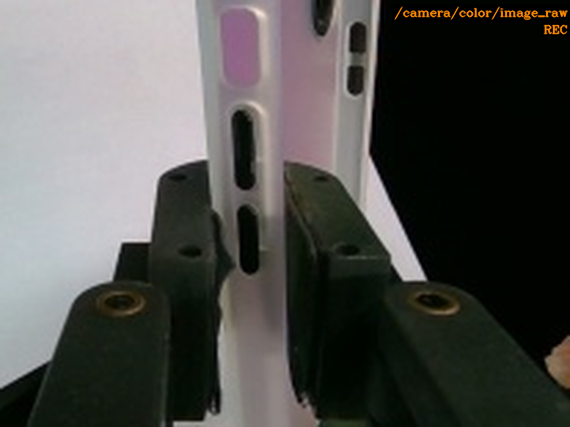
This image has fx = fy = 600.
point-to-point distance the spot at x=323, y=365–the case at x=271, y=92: 4.0 centimeters.
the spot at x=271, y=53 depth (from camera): 8.3 centimeters.
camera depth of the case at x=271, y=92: 8.5 centimeters.
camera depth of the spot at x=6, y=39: 27.5 centimeters.
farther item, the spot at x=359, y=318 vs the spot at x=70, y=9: The spot at x=70, y=9.
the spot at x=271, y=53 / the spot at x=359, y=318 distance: 3.9 centimeters.
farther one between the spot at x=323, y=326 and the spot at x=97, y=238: The spot at x=97, y=238.
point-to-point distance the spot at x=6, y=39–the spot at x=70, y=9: 5.1 centimeters.
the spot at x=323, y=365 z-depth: 8.7 centimeters.
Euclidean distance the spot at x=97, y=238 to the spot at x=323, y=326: 22.2 centimeters.
